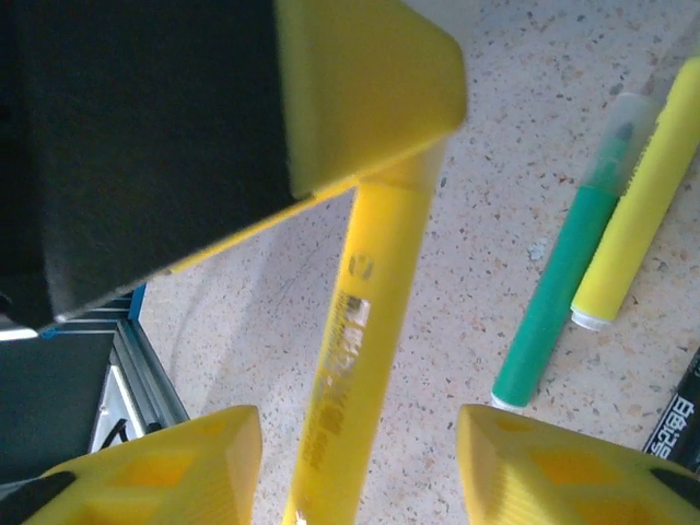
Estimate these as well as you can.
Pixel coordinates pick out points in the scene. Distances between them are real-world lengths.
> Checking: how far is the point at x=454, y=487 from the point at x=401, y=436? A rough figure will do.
Somewhere around 38mm.
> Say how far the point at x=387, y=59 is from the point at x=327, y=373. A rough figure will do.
That's roughly 57mm.
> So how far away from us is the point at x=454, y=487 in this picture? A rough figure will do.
Roughly 208mm from the viewpoint.
